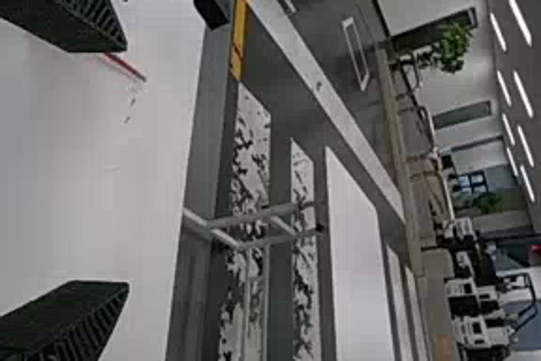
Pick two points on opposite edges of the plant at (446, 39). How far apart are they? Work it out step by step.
True span ≈ 86.7 cm
Edges: (437, 67), (451, 24)
Span in pixels = √((451 - 437)² + (67 - 24)²) = 45 px
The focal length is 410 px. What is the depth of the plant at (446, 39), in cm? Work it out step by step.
Distance = focal length · true span / span in pixels = 410 · 86.7 / 45 = 789.9 cm
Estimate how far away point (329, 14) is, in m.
5.447
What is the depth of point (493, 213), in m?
10.114
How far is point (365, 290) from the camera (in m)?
1.421
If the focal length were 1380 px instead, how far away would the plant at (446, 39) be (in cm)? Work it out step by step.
Distance = focal length · true span / span in pixels = 1380 · 86.7 / 45 = 2658.8 cm
